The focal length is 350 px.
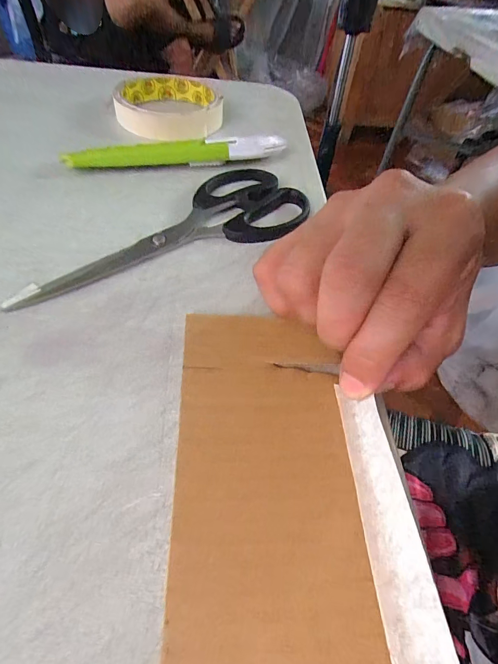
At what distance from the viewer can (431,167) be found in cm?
200.6

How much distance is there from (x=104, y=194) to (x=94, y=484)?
182 mm

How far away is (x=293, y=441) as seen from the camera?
5.25 inches

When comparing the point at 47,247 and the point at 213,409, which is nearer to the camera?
the point at 213,409

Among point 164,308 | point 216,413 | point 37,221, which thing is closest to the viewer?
point 216,413

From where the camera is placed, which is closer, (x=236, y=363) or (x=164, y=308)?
(x=236, y=363)

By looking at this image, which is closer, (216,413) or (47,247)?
(216,413)

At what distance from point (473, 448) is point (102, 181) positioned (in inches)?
15.37

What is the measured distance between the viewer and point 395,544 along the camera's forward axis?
0.113m

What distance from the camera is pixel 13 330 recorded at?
0.159 m

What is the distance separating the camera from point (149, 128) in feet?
0.941

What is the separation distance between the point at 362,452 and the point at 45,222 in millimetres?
211

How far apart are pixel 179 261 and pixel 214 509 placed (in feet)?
0.424

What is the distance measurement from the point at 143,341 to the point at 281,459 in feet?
0.265

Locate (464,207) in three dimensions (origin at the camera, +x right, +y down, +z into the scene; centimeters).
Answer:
(7.9, -4.5, 12.9)

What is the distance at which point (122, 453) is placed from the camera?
130 mm

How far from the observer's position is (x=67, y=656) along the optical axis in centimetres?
9.5

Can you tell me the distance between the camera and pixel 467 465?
1.072ft

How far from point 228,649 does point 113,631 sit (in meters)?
0.033

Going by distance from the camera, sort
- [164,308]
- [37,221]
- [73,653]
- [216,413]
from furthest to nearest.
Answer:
[37,221]
[164,308]
[216,413]
[73,653]

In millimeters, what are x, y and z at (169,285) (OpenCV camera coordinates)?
(-42, -24, 186)

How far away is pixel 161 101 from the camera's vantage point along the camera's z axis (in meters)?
0.329

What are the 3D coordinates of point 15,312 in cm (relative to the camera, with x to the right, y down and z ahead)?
(-10.8, -0.9, 16.4)
